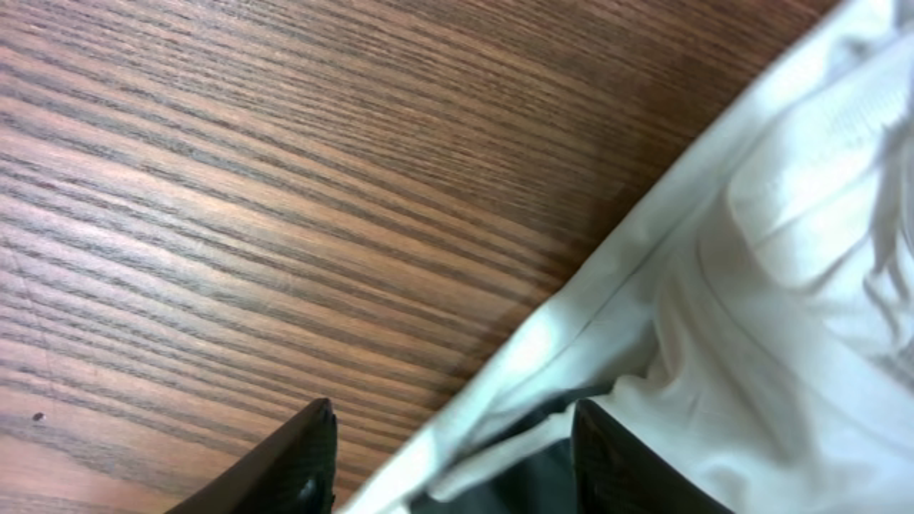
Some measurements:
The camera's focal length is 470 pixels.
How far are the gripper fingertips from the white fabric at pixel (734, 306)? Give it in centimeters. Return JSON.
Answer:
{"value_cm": 9.7}
